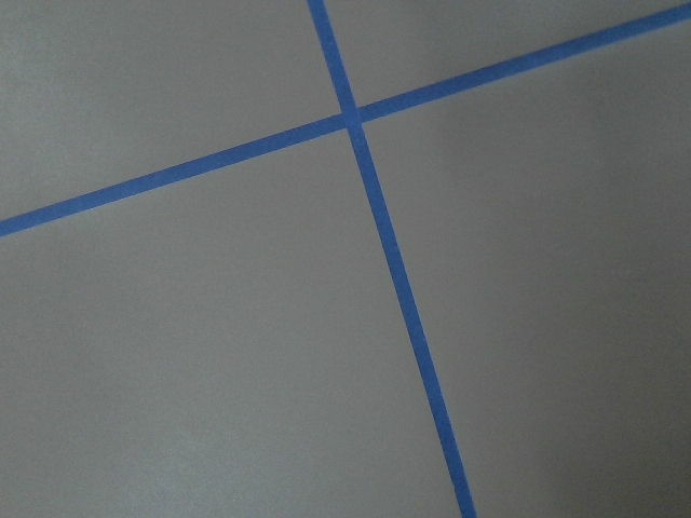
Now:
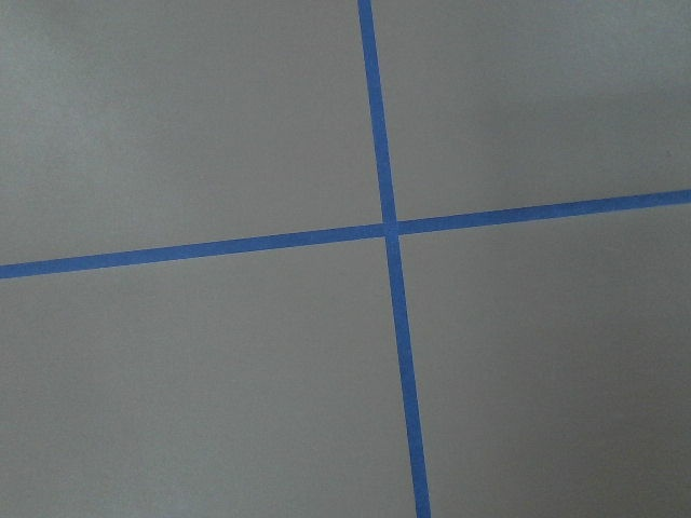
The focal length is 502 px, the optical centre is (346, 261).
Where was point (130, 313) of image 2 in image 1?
[91, 264]
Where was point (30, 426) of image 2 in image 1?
[20, 399]
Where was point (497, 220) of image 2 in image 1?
[466, 86]
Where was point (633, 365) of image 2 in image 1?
[633, 216]
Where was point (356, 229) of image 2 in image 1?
[314, 125]
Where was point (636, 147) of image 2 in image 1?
out of view
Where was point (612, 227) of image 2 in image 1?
[594, 69]
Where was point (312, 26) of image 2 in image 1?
out of view
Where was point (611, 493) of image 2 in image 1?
[626, 351]
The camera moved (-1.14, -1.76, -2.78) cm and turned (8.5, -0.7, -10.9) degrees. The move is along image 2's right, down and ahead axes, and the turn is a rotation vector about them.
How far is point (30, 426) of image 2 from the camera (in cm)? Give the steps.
Match in image 1: (20, 399)
Lens distortion: small
With the camera's turn undone = (20, 399) rotated by (-8.5, 0.7, 10.9) degrees = (-13, 413)
Parallax in x = -13 - 30 = -43 px
Pixels from centre = -13 - 346 = -359 px
Depth = (focal length * move right - pixels from centre * move ahead) / parallax = (502 * (-1.14) - (-359) * (-2.78)) / (-43) = (-572.28 - 998.02) / (-43) = -1570.3 / (-43) = 36.5 cm
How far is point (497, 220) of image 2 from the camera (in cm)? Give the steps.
Match in image 1: (466, 86)
Lens distortion: small
With the camera's turn undone = (466, 86) rotated by (-8.5, 0.7, 10.9) degrees = (491, 190)
Parallax in y = 190 - 220 = -30 px
Pixels from centre = 190 - 261 = -71 px
Depth = (focal length * move down - pixels from centre * move ahead) / parallax = (502 * (-1.76) - (-71) * (-2.78)) / (-30) = (-883.52 - 197.38) / (-30) = -1080.9 / (-30) = 36.0 cm
